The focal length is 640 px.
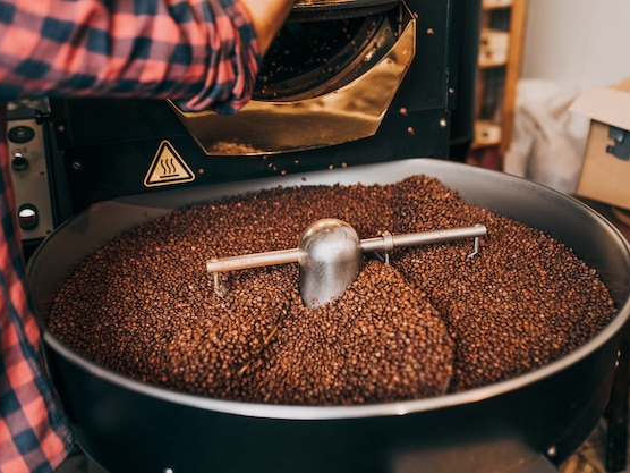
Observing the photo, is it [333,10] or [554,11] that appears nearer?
[333,10]

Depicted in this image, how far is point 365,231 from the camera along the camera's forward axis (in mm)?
1260

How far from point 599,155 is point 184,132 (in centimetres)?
115

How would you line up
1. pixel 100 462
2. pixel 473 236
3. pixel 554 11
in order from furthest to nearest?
pixel 554 11
pixel 473 236
pixel 100 462

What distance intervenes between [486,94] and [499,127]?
0.25 meters

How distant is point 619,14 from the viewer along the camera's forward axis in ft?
7.52

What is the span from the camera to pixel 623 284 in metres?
1.03

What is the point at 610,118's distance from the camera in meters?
1.66

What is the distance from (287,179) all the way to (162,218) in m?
0.28

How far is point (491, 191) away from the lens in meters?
1.34

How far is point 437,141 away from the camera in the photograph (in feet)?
4.58

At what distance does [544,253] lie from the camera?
3.92 ft

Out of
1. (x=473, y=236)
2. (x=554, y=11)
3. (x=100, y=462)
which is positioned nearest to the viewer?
(x=100, y=462)

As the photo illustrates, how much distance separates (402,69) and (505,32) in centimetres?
172

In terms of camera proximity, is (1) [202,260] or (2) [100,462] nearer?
(2) [100,462]

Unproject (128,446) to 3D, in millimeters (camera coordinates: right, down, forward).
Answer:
(-254, 286, 881)

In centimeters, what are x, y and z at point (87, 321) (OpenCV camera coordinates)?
(-37, 14, 107)

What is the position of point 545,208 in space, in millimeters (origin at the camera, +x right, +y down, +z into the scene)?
(452, -56, 1248)

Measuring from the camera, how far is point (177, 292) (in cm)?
111

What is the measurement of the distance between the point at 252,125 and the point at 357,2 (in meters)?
0.30

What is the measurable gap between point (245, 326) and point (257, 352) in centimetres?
5

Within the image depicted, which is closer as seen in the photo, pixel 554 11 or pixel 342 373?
pixel 342 373

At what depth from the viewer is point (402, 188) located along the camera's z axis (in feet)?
4.51
